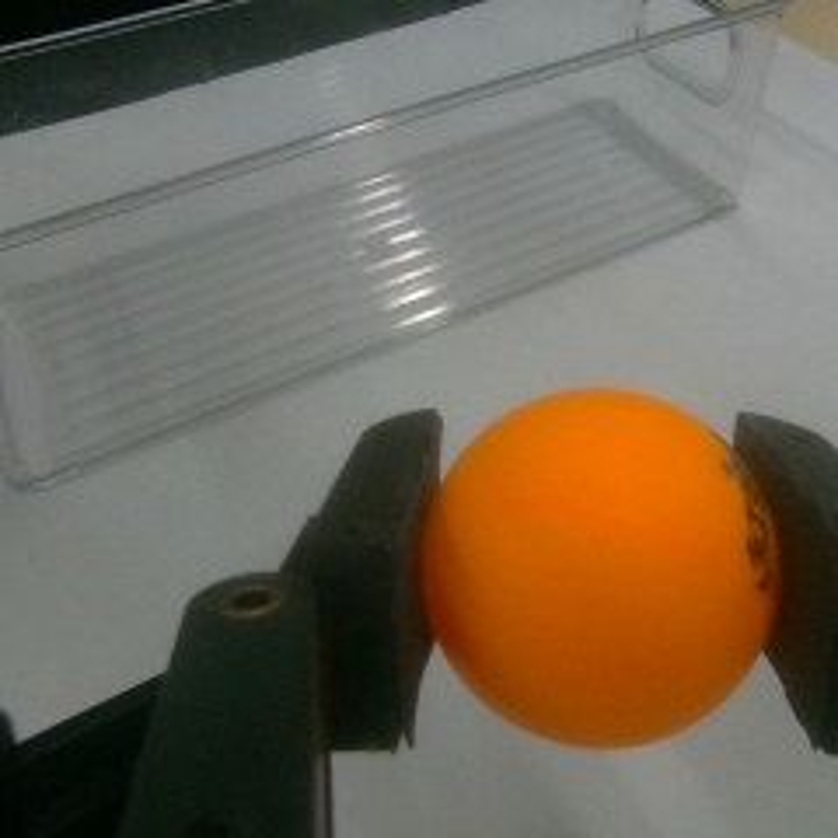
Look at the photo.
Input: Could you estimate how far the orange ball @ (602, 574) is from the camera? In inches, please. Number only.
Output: 2.5
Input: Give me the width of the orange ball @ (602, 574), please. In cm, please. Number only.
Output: 3.4
